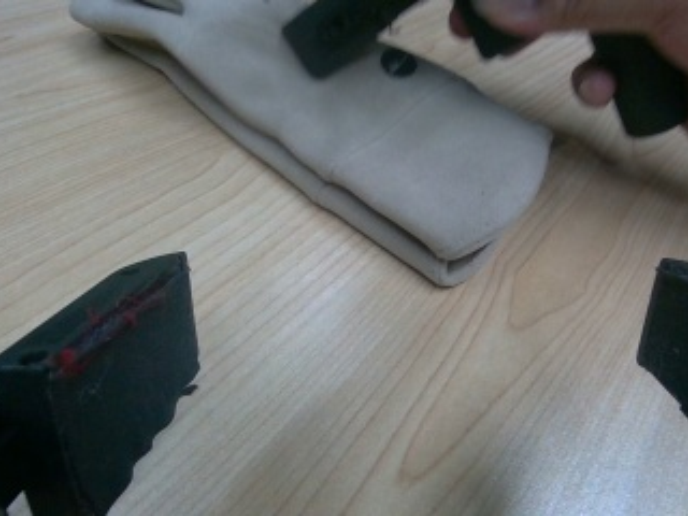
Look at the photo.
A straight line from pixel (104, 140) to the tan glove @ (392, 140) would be 12 centimeters long.
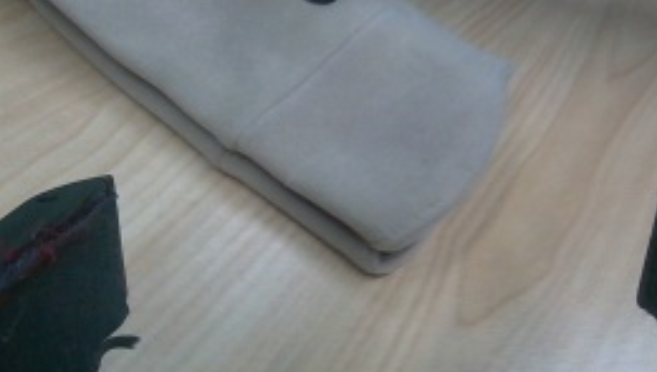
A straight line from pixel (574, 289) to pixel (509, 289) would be 2 centimeters long.
